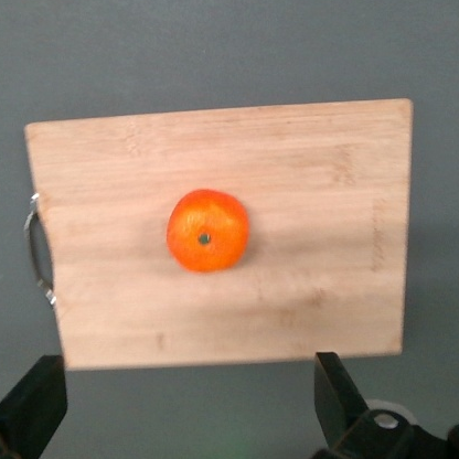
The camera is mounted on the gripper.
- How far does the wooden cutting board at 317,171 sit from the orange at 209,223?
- My estimate is 11.1 cm.
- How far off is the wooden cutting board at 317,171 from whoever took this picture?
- About 37.2 cm.
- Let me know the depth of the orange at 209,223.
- It's roughly 33.3 cm from the lens.
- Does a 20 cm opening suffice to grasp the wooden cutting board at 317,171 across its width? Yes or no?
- no
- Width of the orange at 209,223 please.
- Around 6.4 cm, I'd say.
